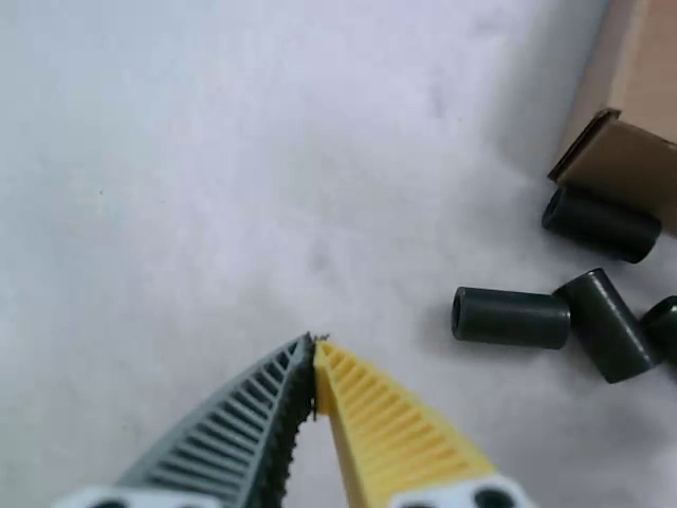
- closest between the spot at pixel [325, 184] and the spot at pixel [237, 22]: The spot at pixel [325, 184].
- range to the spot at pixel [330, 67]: 20 cm.
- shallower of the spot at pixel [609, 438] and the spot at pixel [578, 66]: The spot at pixel [609, 438].
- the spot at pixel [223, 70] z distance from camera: 20 cm.
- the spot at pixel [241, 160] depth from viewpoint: 19 cm.
